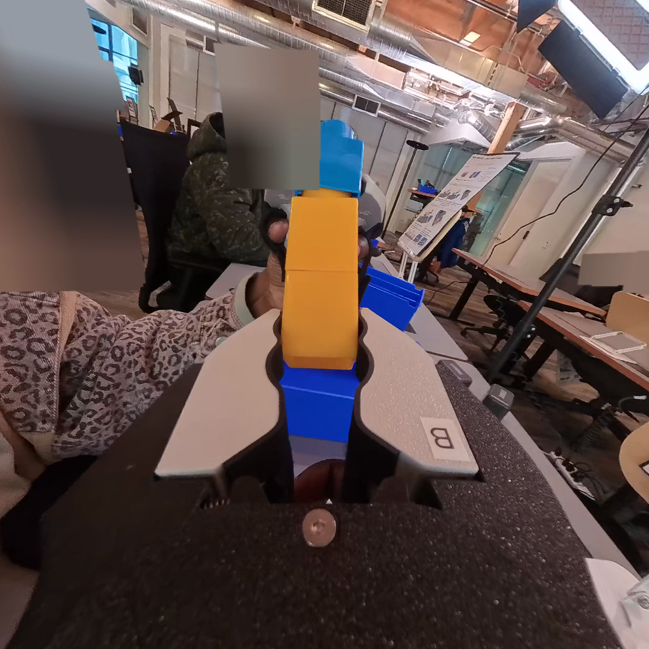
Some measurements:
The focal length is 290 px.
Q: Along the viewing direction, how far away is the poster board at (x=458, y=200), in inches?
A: 42.6in
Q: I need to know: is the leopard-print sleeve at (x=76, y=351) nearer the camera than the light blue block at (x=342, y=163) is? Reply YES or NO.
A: NO
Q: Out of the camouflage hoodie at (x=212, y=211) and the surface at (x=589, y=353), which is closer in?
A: the camouflage hoodie at (x=212, y=211)
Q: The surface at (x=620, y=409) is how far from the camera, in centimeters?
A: 135.2cm
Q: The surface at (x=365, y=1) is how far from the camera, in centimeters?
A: 334.0cm
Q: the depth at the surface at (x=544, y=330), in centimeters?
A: 193.2cm
